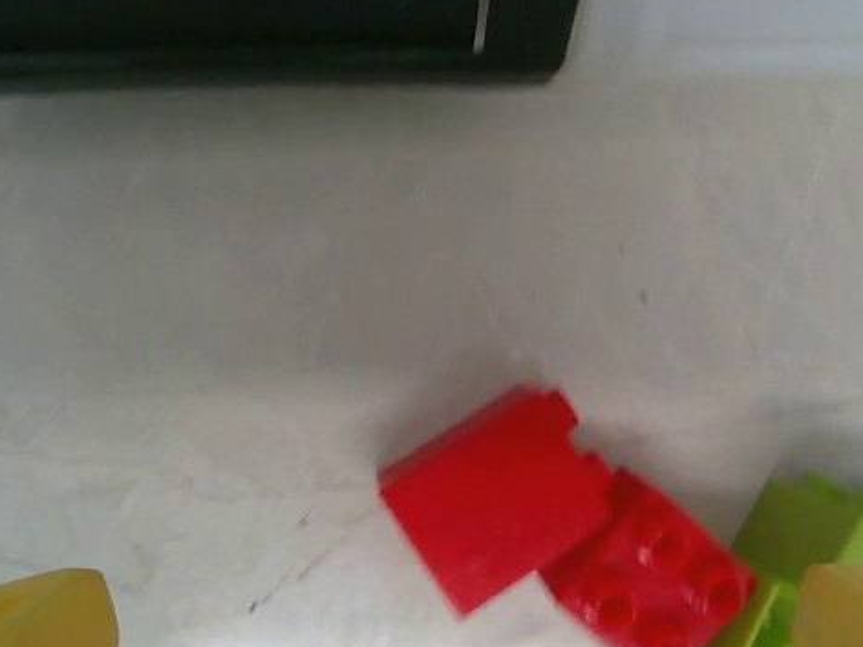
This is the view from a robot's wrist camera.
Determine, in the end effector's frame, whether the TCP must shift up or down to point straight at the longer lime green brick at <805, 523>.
Move the gripper down.

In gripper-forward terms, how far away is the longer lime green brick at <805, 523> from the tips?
4.9 cm.

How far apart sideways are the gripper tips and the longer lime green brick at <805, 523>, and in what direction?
Probably 7.5 cm right.

